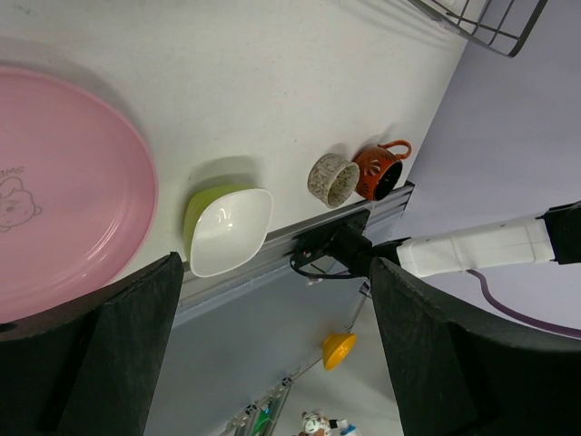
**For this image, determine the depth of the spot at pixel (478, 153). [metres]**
0.703 m.

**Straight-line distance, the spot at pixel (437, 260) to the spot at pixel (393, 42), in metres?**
0.309 m.

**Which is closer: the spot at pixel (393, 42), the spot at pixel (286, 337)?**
The spot at pixel (393, 42).

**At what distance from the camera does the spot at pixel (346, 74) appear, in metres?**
0.439 m.

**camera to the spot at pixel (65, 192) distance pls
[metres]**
0.268 m.

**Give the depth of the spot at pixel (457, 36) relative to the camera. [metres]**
0.594 m.

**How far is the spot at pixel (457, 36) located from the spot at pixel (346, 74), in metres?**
0.293 m.

